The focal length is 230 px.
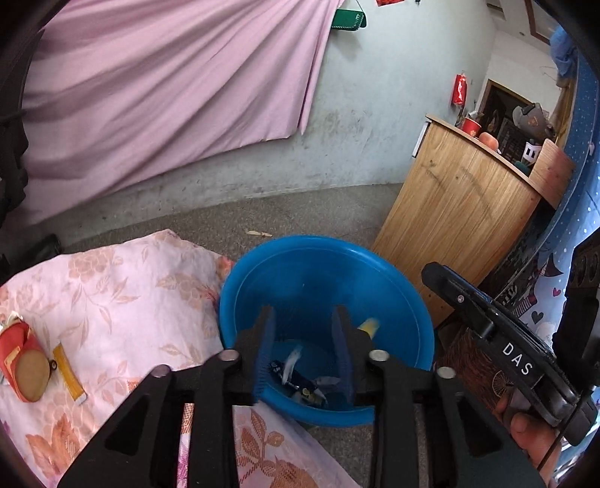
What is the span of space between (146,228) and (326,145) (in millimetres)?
1111

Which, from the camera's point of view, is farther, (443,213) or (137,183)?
(137,183)

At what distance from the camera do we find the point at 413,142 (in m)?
1.83

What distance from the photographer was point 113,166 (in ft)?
2.00

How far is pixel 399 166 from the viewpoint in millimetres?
1953

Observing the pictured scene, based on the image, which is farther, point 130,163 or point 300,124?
point 300,124

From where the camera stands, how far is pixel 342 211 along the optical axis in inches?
55.26

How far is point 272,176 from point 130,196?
0.77 metres

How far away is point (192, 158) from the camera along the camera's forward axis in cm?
83.1

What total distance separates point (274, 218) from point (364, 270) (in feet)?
2.88

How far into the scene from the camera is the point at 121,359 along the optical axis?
124 millimetres

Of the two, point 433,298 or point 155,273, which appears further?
point 433,298

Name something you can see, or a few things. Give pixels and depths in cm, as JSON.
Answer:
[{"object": "flowered bedsheet", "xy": [113, 285], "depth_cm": 16.9}]

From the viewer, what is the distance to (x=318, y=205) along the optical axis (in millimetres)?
1382

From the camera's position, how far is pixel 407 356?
0.842 ft

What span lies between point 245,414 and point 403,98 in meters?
1.99

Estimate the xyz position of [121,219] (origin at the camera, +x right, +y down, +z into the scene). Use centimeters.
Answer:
(-83.9, -15.4, 82.8)

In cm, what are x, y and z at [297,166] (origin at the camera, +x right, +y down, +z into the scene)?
(-1.9, -51.2, 129.8)
